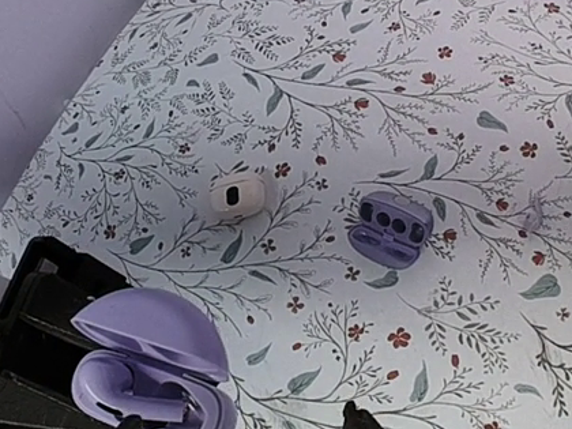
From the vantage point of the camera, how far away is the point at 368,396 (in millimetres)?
338

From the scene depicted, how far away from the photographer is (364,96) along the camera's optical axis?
1.510 feet

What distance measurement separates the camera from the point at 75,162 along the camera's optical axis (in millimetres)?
571

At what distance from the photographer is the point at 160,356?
0.386ft

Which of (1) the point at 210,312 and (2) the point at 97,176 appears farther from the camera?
(2) the point at 97,176

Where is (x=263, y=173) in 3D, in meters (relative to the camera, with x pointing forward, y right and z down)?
(0.459, -0.022, -0.040)

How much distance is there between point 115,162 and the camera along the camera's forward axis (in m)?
0.542

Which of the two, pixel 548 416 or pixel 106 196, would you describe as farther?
pixel 106 196

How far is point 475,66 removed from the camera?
429mm

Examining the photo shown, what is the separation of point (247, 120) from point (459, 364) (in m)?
0.327

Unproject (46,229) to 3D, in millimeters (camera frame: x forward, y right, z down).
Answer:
(536, -302, 21)

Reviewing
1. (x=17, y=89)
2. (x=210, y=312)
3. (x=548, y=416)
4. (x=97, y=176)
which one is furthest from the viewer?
(x=17, y=89)

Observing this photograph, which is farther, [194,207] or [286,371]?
[194,207]

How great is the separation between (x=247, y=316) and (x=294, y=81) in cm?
26.1

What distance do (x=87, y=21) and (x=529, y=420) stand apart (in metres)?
0.806

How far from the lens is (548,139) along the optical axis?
373 mm

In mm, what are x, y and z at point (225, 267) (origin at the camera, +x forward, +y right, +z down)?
(428, -56, 50)

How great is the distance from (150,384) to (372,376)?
0.262m

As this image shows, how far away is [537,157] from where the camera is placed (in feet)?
1.214

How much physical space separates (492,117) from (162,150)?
1.174ft

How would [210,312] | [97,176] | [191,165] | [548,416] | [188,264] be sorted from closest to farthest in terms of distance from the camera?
[548,416], [210,312], [188,264], [191,165], [97,176]

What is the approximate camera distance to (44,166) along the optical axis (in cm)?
59.3

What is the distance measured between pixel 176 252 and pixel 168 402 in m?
0.349
